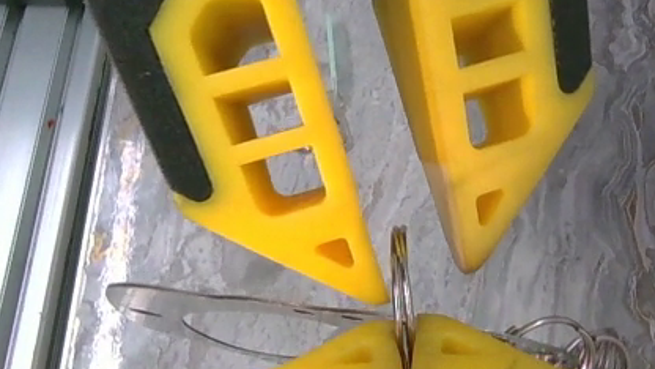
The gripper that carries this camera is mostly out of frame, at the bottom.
Prompt: In the approach direction, what's the distance between the fingertips and the silvery key at pixel (x=208, y=298)? I need it in cm. Answer in a sentence.
Response: Along where the gripper points, the separation between its tips and the silvery key at pixel (x=208, y=298) is 14.1 cm.

Prompt: How far should the hand move laterally to line up with the silvery key at pixel (x=208, y=298)? I need it in cm. Answer in a sentence.
Response: The TCP must translate sideways to align with the silvery key at pixel (x=208, y=298), by 8.4 cm to the left.

